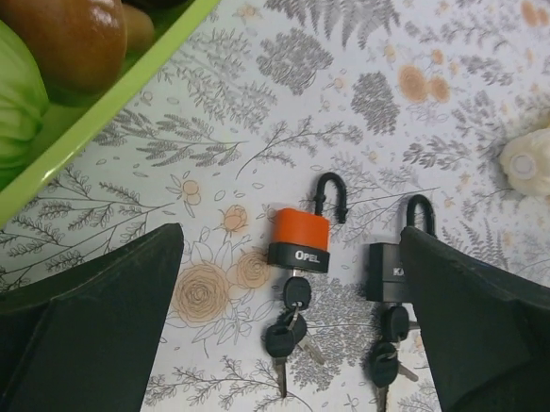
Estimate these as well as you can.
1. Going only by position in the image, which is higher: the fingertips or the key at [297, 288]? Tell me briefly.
The fingertips are higher in the image.
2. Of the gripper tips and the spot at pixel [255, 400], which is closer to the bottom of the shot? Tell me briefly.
The spot at pixel [255, 400] is closer to the bottom edge than the gripper tips.
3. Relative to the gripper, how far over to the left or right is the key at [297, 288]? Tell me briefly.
That's 4mm right.
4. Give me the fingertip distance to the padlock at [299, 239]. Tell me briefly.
Approximately 118mm.
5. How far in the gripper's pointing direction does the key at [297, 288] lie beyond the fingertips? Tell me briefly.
Roughly 33mm.
